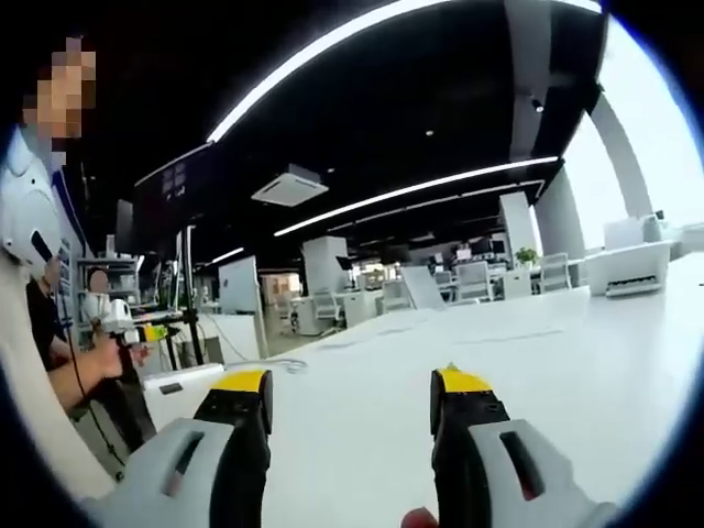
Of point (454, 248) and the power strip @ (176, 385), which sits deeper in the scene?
Point (454, 248) is deeper.
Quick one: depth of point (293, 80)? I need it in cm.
About 161.3 cm.
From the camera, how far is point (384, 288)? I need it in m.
Around 3.743 m.
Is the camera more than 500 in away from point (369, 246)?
No
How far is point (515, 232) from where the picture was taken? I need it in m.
About 4.389 m.
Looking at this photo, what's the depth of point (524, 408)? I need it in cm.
I'd say 18.0 cm.
